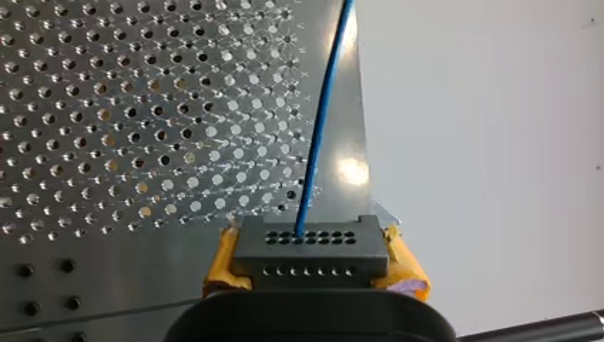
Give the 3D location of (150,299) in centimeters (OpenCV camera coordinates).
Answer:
(-12.6, 9.6, 35.3)

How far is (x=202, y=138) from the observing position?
35.2cm

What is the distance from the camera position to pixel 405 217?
1.355 ft

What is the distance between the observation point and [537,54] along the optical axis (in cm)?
41.1

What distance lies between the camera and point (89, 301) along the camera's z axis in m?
0.344

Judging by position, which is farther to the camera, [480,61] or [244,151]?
[480,61]

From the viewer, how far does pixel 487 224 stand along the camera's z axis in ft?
1.418

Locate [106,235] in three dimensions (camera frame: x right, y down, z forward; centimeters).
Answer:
(-15.8, 4.2, 34.3)

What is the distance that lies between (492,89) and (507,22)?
62 mm

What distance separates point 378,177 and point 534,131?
0.536 ft

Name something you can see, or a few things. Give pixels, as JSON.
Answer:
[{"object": "dark grey block-shaped connector", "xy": [311, 242]}]

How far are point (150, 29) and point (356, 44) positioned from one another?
0.555 feet

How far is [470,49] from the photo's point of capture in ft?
1.312

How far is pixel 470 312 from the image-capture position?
17.80 inches

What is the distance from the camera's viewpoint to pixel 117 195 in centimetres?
34.3

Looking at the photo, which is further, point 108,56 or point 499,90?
point 499,90

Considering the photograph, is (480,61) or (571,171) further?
(571,171)

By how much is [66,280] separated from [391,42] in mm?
337
